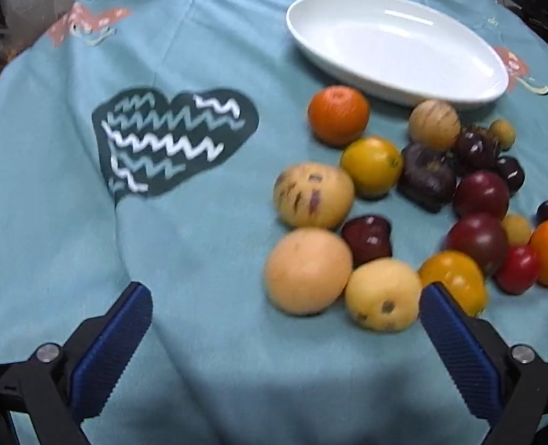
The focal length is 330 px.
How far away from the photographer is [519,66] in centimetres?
34.6

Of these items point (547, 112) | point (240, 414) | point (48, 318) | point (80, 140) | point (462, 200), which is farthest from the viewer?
point (547, 112)

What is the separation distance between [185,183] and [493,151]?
0.227m

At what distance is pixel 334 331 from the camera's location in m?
0.159

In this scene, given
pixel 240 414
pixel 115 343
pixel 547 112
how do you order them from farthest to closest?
pixel 547 112
pixel 240 414
pixel 115 343

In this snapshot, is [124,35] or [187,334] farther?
[124,35]

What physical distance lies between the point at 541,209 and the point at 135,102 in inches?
13.71

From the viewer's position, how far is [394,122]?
0.258 m

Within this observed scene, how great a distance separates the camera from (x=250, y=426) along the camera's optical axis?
127mm

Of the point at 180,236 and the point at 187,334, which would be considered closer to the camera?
the point at 187,334

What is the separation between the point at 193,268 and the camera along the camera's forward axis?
0.179 m

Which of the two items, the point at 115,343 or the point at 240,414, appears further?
the point at 240,414

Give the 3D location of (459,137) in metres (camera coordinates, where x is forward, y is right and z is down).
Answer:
(0.213, 0.138, -0.061)

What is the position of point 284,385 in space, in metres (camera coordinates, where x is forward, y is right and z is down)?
(0.141, 0.004, 0.076)

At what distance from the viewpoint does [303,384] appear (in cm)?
14.2

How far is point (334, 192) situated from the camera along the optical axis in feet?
0.580

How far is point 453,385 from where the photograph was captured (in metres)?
0.138

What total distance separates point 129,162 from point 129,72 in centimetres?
12.9

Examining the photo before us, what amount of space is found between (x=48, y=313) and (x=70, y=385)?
0.420 ft

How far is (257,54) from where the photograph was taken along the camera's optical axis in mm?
310

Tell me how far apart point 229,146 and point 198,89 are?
0.272ft

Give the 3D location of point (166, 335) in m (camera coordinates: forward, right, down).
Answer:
(0.154, -0.054, 0.058)

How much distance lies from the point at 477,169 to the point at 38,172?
1.094ft
